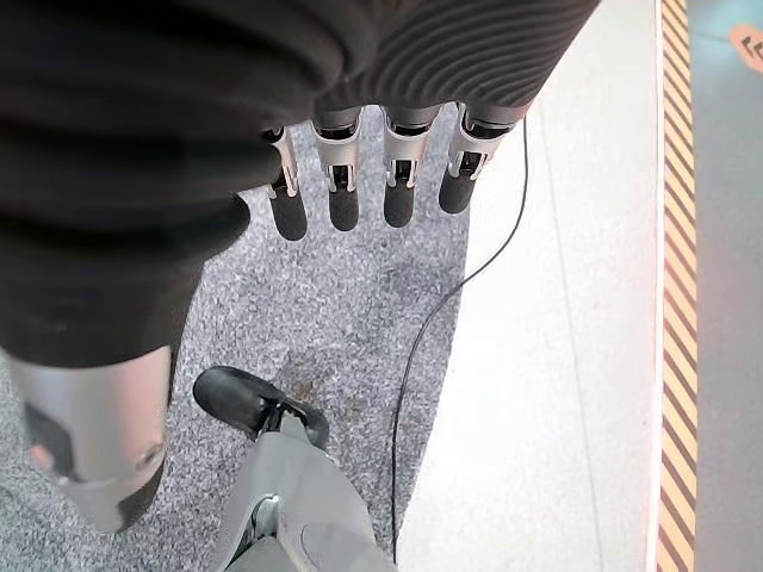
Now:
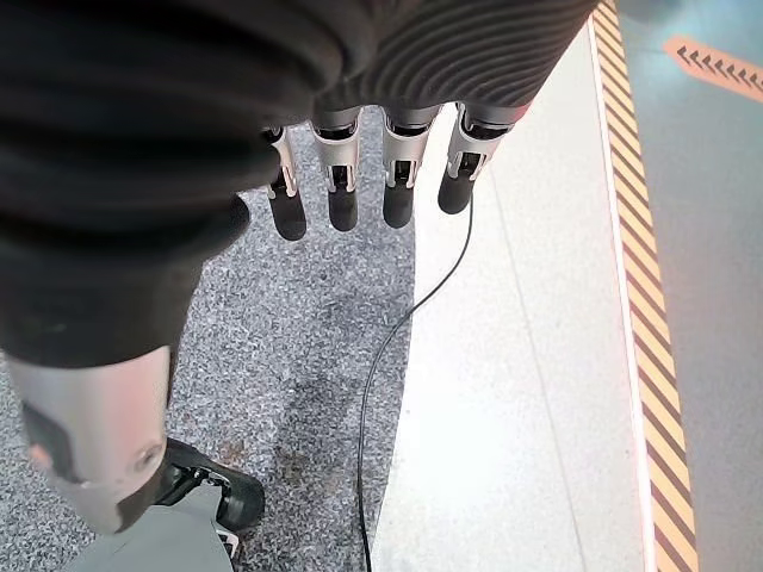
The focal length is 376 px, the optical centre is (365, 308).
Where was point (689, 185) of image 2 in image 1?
[736, 181]
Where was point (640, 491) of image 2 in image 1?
[652, 458]
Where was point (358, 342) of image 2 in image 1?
[412, 306]
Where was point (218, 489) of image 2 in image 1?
[298, 419]
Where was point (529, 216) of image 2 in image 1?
[579, 200]
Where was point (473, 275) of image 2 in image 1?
[521, 253]
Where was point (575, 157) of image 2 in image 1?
[628, 144]
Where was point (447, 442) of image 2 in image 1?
[485, 400]
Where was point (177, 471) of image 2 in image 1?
[262, 401]
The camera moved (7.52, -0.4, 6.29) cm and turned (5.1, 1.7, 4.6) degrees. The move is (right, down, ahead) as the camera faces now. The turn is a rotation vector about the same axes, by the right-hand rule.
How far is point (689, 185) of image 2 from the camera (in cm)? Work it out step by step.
In image 1: (736, 181)
Lens distortion: small
Corrected for the turn = (736, 181) rotated by (-5.1, -1.7, -4.6) degrees = (695, 193)
Disparity in y = 193 − 185 = 8 px, too small to triangulate
Estimated depth ≈ 87.0 cm
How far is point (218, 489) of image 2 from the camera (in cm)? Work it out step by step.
In image 1: (298, 419)
Lens distortion: small
Corrected for the turn = (298, 419) rotated by (-5.1, -1.7, -4.6) degrees = (295, 463)
Disparity in x = 295 − 218 = 77 px
Pixels from centre = 295 − 365 = -70 px
Depth = (focal length × move right − pixels from centre × move ahead) ÷ disparity = (376 × 7.52 − (-70) × 6.29) ÷ 77 = (2827.52 − (-440.3)) ÷ 77 = 3267.82 ÷ 77 = 42.4 cm
